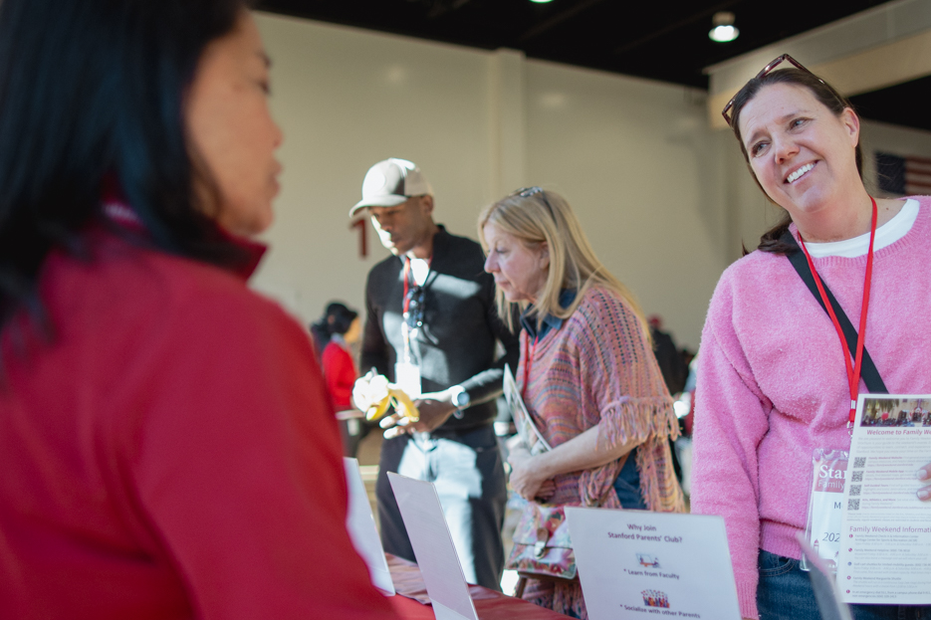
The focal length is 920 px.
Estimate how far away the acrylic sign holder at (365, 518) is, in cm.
165.8
